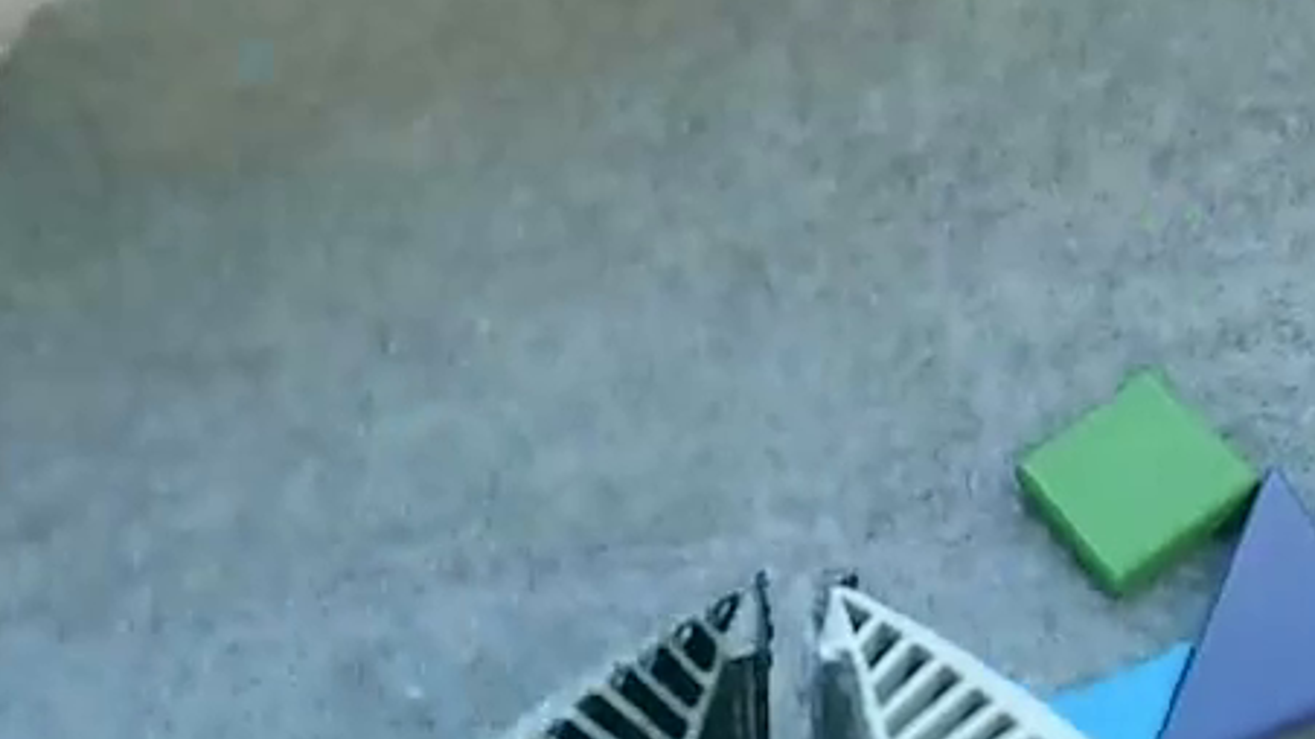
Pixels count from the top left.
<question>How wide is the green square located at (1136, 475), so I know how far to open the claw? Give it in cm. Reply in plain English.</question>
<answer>Around 3.6 cm, I'd say.</answer>
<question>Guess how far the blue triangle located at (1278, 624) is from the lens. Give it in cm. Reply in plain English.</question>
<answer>Its depth is about 23.1 cm.</answer>
